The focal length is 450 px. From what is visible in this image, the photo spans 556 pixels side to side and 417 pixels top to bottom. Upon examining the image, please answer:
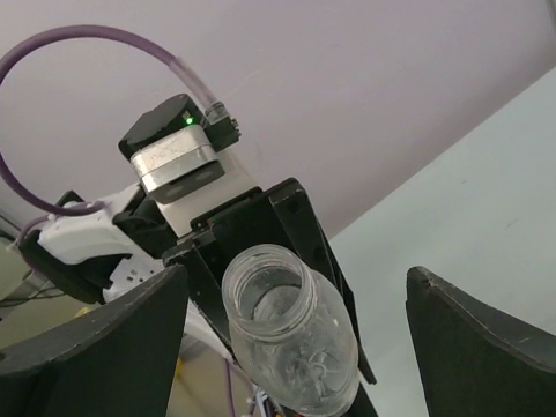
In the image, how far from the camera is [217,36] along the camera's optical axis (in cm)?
73.8

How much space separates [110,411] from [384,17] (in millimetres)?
819

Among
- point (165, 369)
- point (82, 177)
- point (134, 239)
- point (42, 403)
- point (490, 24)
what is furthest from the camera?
point (490, 24)

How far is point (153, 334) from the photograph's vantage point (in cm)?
11.3

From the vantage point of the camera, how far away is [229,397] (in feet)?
2.466

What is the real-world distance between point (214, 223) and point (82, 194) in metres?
0.590

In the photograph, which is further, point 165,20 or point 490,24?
point 490,24

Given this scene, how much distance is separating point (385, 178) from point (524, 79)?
34.8 cm

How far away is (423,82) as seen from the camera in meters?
0.856

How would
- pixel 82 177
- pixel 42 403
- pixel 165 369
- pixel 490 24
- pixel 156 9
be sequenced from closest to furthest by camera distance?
pixel 42 403, pixel 165 369, pixel 156 9, pixel 82 177, pixel 490 24

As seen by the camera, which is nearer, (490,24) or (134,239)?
(134,239)

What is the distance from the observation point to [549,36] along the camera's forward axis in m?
0.871

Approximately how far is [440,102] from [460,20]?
0.151 meters

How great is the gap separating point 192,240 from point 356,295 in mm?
517

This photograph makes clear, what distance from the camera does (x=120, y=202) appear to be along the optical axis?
45.7cm

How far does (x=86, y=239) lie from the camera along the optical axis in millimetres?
502

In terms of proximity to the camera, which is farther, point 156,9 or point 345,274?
point 345,274

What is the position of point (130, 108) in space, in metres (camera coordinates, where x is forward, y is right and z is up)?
(0.748, -0.239, 0.163)

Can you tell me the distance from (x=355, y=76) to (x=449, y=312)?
0.773 meters

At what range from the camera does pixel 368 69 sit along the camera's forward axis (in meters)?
0.820

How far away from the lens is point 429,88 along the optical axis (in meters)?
0.863

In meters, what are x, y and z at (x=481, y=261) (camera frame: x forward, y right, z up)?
(0.637, 0.295, -0.077)

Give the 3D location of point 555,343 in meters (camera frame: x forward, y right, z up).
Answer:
(0.079, 0.051, -0.025)
